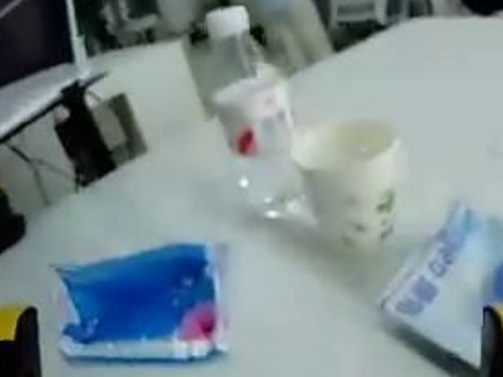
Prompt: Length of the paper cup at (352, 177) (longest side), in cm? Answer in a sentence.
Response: The object referred to as the paper cup at (352, 177) is roughly 8.9 cm long.

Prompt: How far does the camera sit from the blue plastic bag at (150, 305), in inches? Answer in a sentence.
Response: From the lens, the blue plastic bag at (150, 305) is about 9.6 in away.

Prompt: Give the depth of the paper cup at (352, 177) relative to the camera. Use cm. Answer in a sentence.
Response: The paper cup at (352, 177) sits 21.9 cm from the camera.

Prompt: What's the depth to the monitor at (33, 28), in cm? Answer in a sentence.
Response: Along the camera's viewing axis, the monitor at (33, 28) is 56.0 cm out.

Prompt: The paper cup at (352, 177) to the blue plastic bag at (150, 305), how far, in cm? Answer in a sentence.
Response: As the crow flies, the paper cup at (352, 177) to the blue plastic bag at (150, 305) is 16.0 cm.

